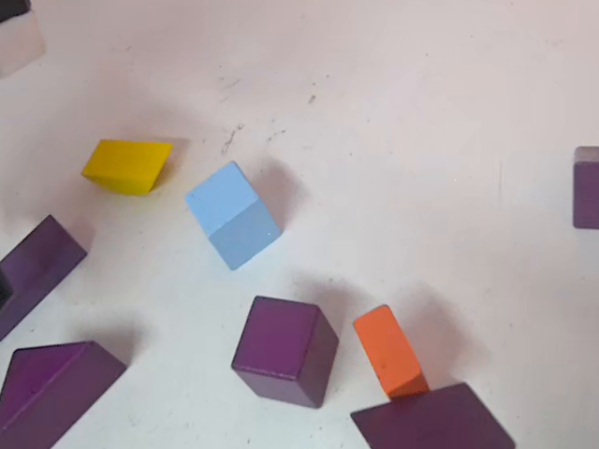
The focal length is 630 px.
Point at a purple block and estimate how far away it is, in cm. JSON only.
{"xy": [60, 378], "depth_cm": 27.2}
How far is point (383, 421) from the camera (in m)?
0.210
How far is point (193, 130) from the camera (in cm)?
38.2
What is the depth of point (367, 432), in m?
0.204
